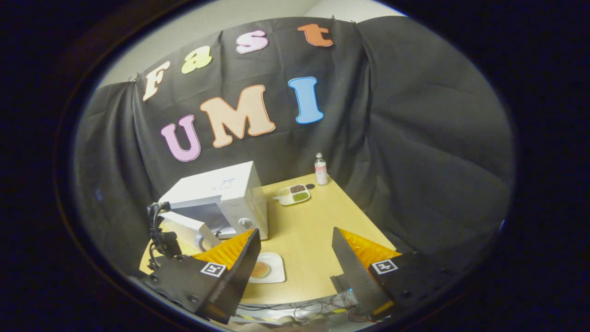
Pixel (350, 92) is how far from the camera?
The z-distance from the camera to pixel (350, 92) is 70.2 centimeters.
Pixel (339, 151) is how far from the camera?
The z-distance from the camera to pixel (339, 151) is 87.0 centimeters.
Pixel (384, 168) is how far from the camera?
The z-distance from the camera to pixel (384, 168) is 79.3 centimeters.
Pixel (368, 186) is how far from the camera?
The z-distance from the camera to pixel (368, 186) is 94.8 centimeters.
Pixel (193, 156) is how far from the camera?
The z-distance from the camera to pixel (193, 156) is 70.1 centimeters.
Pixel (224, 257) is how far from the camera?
The z-distance from the camera to pixel (224, 257) is 8.1 centimeters.
